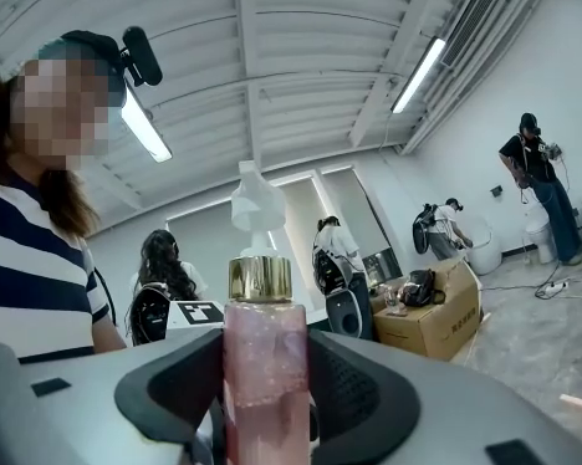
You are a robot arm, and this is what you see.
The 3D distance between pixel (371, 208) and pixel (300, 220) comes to 1.29 m.
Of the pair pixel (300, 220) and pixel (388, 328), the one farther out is pixel (300, 220).
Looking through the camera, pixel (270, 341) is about 0.08 m away.
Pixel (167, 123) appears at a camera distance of 1.60 m.
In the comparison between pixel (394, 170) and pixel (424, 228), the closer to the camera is pixel (424, 228).
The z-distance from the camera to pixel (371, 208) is 3.18 m.
